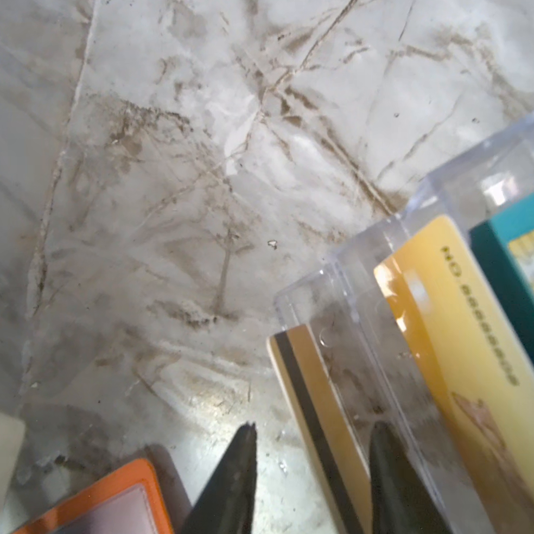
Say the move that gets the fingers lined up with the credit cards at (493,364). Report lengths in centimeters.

3 right / 4 up

